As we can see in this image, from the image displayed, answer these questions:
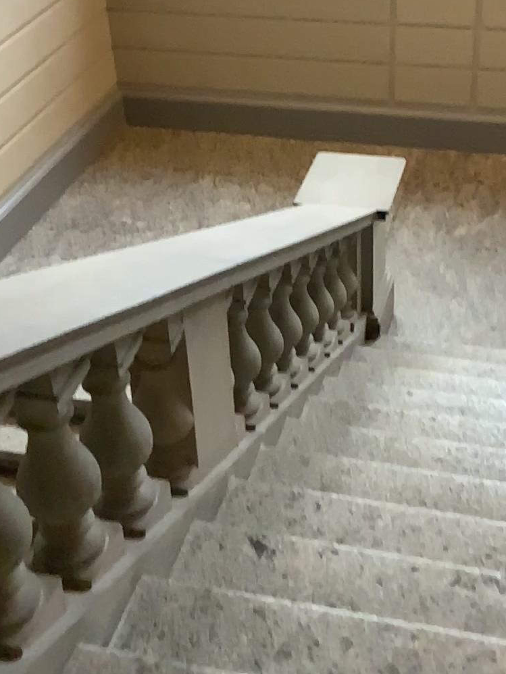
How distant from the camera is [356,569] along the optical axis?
2.87m

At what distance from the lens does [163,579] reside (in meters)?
2.72

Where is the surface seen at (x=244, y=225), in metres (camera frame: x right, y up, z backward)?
(-0.03, 0.36, -3.46)

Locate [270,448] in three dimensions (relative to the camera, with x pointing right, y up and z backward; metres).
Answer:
(0.06, -0.38, -3.72)

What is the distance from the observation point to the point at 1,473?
212 centimetres

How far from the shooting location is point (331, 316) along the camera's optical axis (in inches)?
192

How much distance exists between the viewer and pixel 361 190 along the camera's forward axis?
4.40m

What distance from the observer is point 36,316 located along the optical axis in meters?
1.98

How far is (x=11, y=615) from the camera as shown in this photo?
2.21 metres

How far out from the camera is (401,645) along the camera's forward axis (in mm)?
2499

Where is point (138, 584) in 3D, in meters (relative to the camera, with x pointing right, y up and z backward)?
(-0.27, -0.60, -2.66)

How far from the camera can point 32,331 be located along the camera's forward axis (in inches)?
75.0
